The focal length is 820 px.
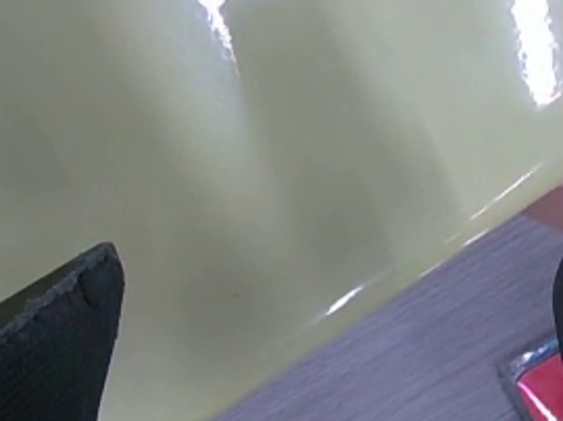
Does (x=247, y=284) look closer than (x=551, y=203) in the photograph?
Yes

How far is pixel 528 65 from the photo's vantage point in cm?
18.2

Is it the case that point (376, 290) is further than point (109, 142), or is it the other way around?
point (376, 290)

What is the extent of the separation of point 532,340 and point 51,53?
1.017 feet

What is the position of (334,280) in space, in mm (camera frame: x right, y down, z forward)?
(12, 16, 186)

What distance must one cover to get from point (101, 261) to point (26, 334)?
3.4 centimetres

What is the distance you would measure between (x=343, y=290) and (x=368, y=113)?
41 millimetres

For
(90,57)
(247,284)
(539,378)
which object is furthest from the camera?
(539,378)

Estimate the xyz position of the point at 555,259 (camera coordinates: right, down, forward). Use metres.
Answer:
(0.135, 0.024, 0.395)

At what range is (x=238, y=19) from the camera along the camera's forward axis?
0.164 m

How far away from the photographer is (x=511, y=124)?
185 mm

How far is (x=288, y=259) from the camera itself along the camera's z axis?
182mm

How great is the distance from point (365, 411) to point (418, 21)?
0.260 metres

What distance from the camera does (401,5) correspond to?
0.171 m

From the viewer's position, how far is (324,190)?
0.587ft

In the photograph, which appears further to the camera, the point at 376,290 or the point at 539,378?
the point at 539,378

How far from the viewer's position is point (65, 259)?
17.1cm

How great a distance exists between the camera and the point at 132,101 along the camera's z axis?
165 millimetres

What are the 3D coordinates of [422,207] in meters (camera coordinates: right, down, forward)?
(0.032, -0.001, 0.186)

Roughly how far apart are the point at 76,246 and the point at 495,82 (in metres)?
0.097

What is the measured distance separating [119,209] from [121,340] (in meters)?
0.029

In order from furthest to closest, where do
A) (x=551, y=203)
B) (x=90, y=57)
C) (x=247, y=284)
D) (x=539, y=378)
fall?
(x=539, y=378) > (x=551, y=203) > (x=247, y=284) > (x=90, y=57)

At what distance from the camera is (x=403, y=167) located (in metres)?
0.182
